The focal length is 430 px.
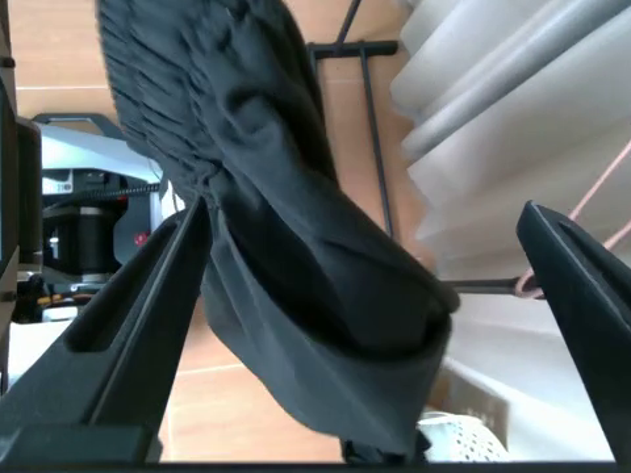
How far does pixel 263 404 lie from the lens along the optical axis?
1.23 meters

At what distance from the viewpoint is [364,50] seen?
4.515 ft

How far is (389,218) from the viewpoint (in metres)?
1.33

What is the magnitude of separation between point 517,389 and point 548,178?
50.4cm

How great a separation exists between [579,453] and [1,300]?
3.029 feet

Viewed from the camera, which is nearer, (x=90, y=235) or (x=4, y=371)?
(x=4, y=371)

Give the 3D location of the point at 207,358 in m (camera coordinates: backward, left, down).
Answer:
(-1.224, 0.310, 0.350)

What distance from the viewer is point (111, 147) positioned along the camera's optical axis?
3.165ft

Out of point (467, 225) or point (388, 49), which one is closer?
point (467, 225)

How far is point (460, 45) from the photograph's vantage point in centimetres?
98.5

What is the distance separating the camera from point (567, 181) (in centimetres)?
70.0

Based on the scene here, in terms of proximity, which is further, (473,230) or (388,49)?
(388,49)

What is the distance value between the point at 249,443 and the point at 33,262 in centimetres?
93.7

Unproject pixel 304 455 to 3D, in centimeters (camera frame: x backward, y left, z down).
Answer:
(-121.5, 3.2, 63.3)

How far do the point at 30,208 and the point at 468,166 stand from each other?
889mm

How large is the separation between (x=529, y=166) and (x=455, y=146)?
0.25m

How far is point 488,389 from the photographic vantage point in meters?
1.10

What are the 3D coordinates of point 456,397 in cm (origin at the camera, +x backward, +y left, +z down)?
(-129.6, -44.1, 50.3)

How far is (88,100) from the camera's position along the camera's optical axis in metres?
1.21

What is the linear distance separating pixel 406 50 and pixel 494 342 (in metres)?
0.95

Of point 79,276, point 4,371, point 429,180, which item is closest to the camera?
point 4,371

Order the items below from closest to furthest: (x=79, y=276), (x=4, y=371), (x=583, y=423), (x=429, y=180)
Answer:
(x=4, y=371) < (x=583, y=423) < (x=79, y=276) < (x=429, y=180)

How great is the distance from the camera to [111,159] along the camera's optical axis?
95.4cm
